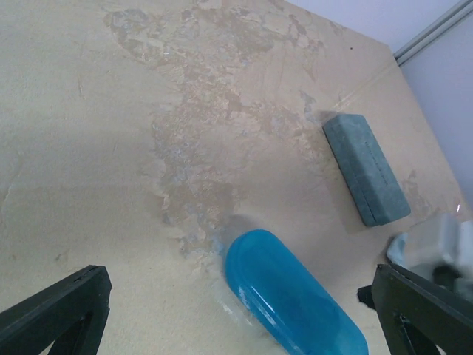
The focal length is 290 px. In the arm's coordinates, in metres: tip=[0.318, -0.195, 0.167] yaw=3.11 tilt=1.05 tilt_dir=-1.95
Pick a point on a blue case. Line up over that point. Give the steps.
Blue case: pixel (268, 279)
Where the gripper would land: (136, 313)
Gap right in the image ≈ 0.095 m
Gap up in the image ≈ 0.027 m
Image right, in the arm's axes = (cos(yaw), sin(yaw)) = (cos(3.11), sin(3.11)) = (-1.000, 0.032)
Image up, in the arm's axes = (-sin(yaw), cos(yaw)) = (-0.032, -1.000)
Move = gap right × image right + gap up × image up = 0.095 × (-1.000, 0.032) + 0.027 × (-0.032, -1.000) = (-0.096, -0.024) m
Goal = tip + move = (0.318, -0.195) + (-0.096, -0.024) = (0.222, -0.219) m
Distance to move = √((-0.096)² + (-0.024)²) = 0.099 m
Lined up to begin with (within 0.02 m)? 0.099 ≥ 0.02, so no
